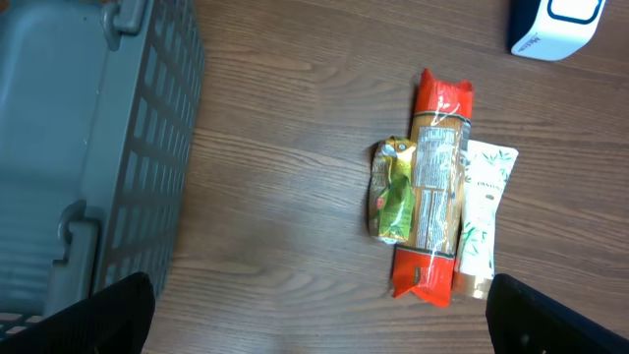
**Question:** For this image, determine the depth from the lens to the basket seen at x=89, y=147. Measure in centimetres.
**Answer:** 17.6 cm

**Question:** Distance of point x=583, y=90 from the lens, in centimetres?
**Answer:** 48.7 cm

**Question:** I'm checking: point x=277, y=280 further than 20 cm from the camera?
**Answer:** Yes

